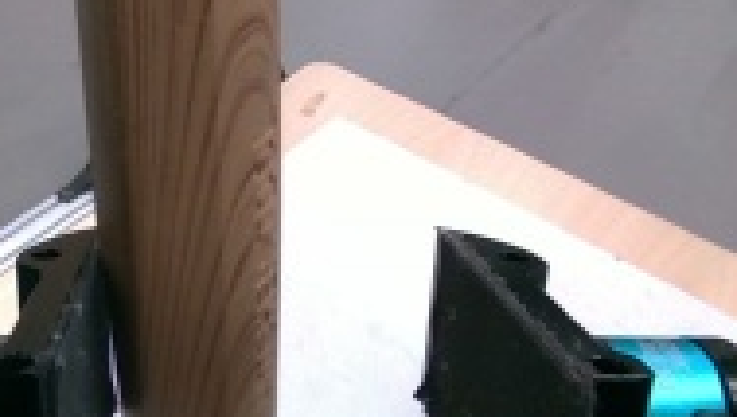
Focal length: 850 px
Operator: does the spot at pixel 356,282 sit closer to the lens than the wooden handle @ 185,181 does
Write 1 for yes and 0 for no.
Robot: 0
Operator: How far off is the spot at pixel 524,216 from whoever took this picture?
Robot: 27.6 inches
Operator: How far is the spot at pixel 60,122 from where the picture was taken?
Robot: 65.1 inches
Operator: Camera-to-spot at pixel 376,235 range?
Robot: 25.3 inches
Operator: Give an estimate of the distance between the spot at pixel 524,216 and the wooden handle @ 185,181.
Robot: 24.8 inches
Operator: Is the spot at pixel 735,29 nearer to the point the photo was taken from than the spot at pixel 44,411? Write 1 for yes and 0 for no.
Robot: 0
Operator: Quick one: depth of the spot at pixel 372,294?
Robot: 23.5 inches
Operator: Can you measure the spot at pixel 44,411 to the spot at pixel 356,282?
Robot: 21.1 inches
